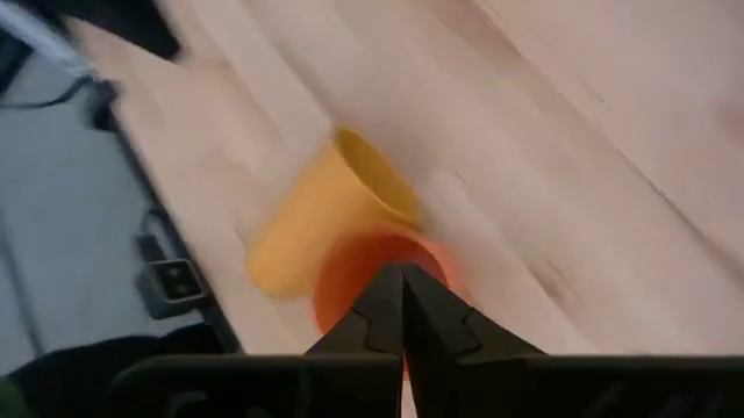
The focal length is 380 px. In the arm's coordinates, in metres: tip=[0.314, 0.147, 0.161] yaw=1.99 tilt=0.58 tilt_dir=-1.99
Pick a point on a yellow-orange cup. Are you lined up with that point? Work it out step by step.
Yellow-orange cup: pixel (350, 195)
Where the gripper would land: (480, 252)
Offset right in the picture ≈ -0.063 m
Offset up in the picture ≈ 0.035 m
Picture right, in the arm's axes = (cos(yaw), sin(yaw)) = (cos(1.99), sin(1.99)) = (-0.407, 0.913)
Picture up, in the arm's axes = (-sin(yaw), cos(yaw)) = (-0.913, -0.407)
Move = offset right * picture right + offset up * picture up = -0.063 * (-0.407, 0.913) + 0.035 * (-0.913, -0.407) = (-0.006, -0.072) m
New position = tip + move = (0.314, 0.147) + (-0.006, -0.072) = (0.308, 0.075) m
Distance to move = sqrt((-0.006)^2 + (-0.072)^2) = 0.072 m
Lined up (within 0.02 m)? 0.072 >= 0.02, so no
